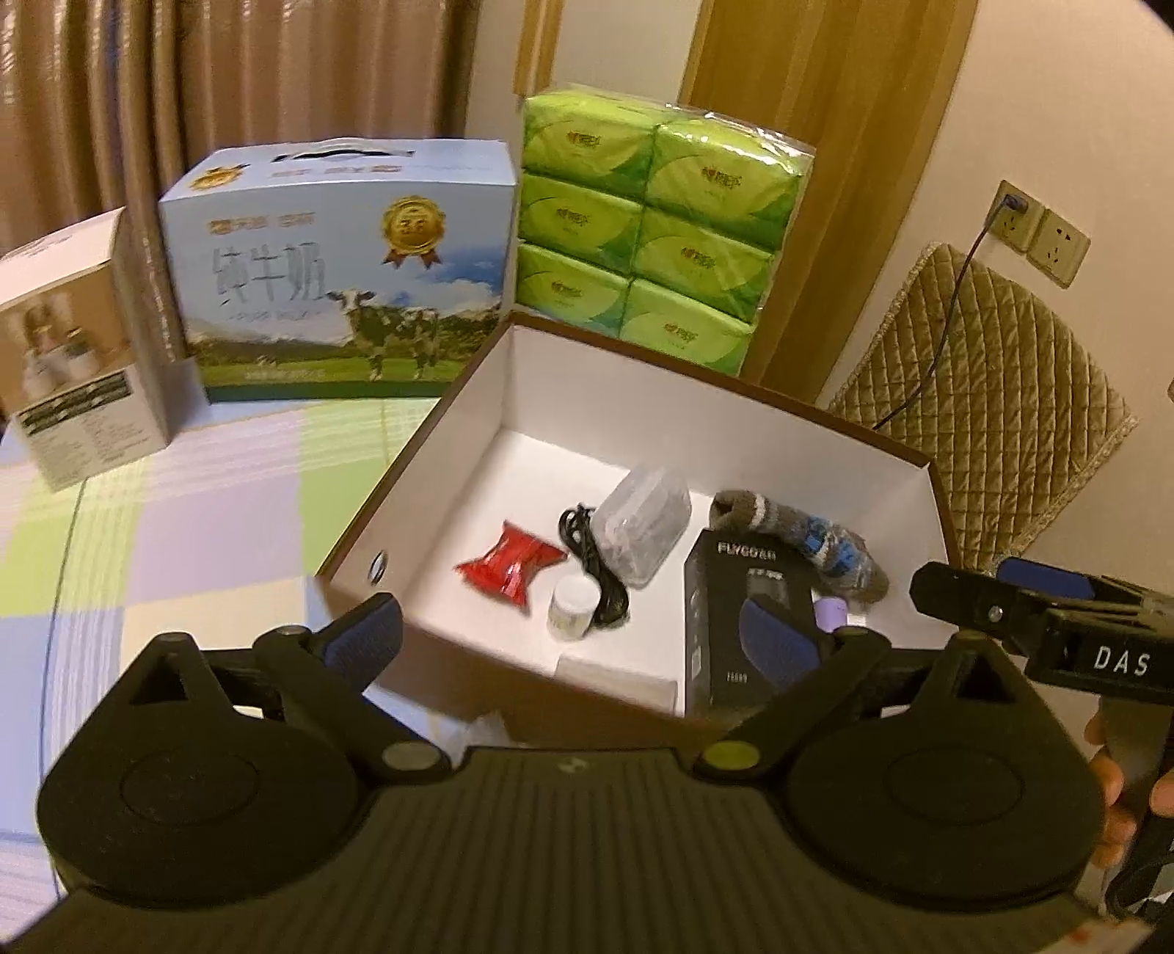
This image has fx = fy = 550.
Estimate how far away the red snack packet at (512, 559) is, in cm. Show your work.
True size ≈ 5.0 cm
Edge pixels: (488, 594), (531, 534)
Apparent size = √((531 − 488)² + (594 − 534)²) = 74 px
Depth = focal length × true size ÷ apparent size = 550 × 5.0 ÷ 74 = 37.2 cm
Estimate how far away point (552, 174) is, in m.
0.479
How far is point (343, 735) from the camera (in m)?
0.063
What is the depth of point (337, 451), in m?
0.418
